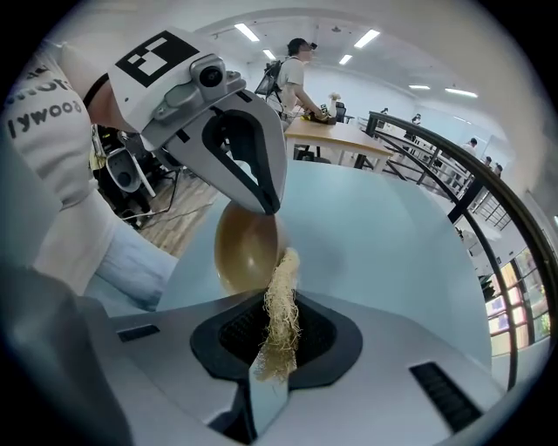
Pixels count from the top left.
how much further back is the spot at pixel (x=343, y=277) compared to the bowl seen at (x=244, y=249) approximately 36 millimeters
how much further back is the spot at pixel (x=181, y=218) compared to the spot at pixel (x=167, y=239) approximately 199 millimeters
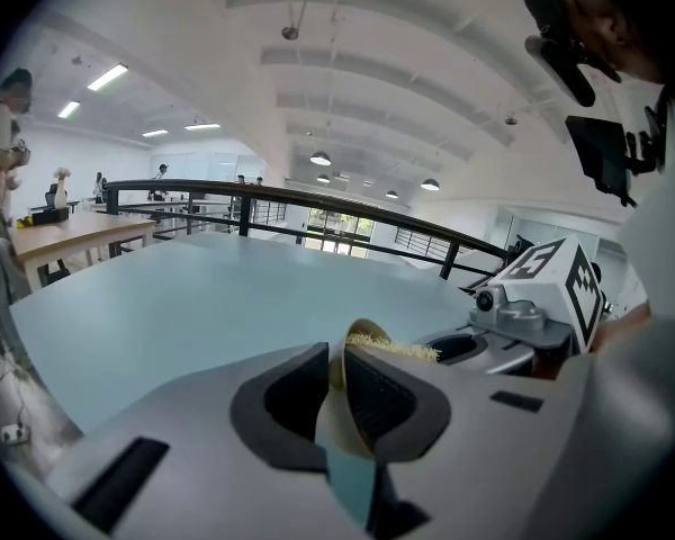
how much further back is the spot at pixel (x=482, y=260) compared to the spot at pixel (x=200, y=261) approximately 2303 millimeters
how much further back is the spot at pixel (x=379, y=201) compared to the spot at pixel (x=376, y=135) approximately 2147 millimeters
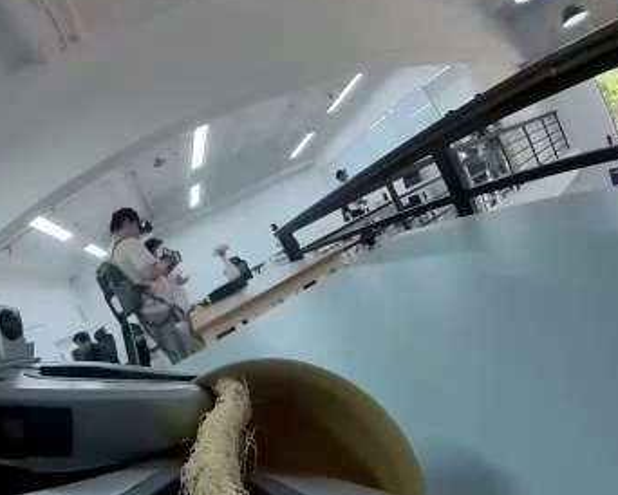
how much further back is the spot at pixel (x=456, y=441) compared to the fibre scrubber seen at (x=217, y=481) approximately 83 millimeters
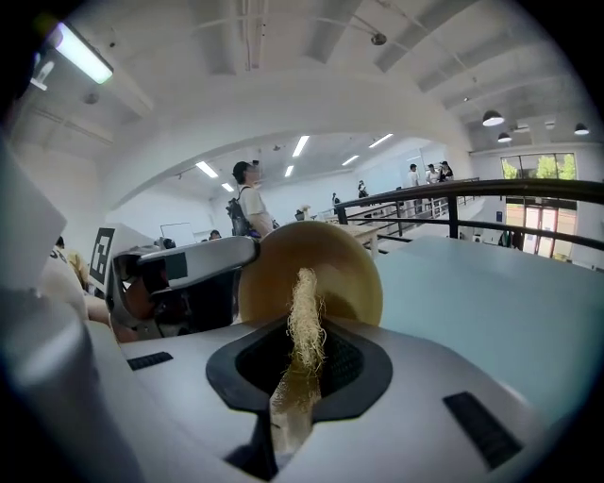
how much further back is the spot at pixel (x=420, y=262) compared to the spot at pixel (x=243, y=287) approximately 302 millimeters
